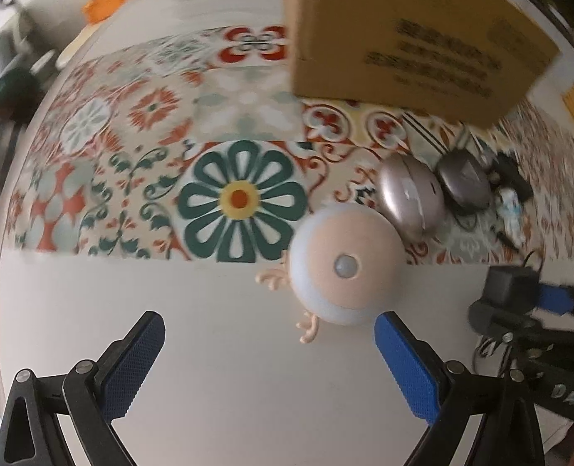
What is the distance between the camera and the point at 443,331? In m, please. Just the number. 0.151
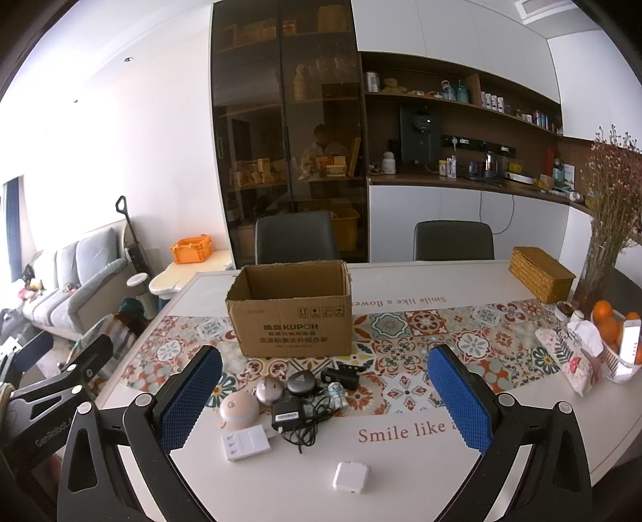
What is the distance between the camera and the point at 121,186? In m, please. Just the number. 1.587
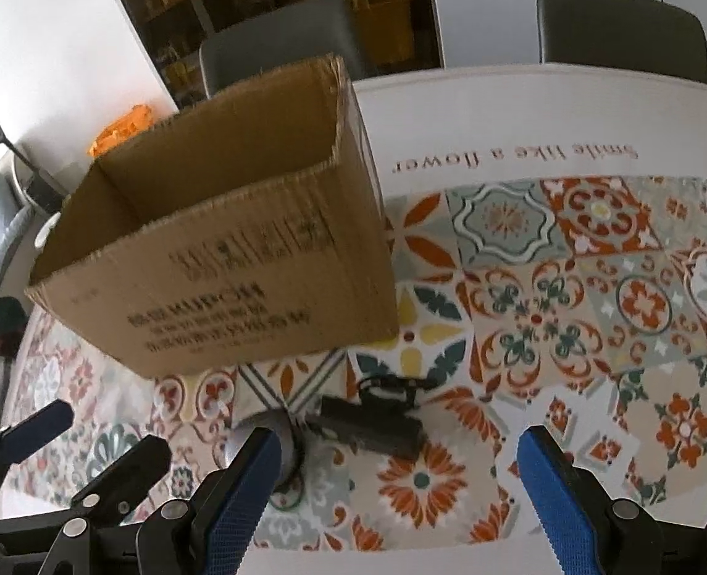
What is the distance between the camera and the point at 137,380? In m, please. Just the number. 0.314
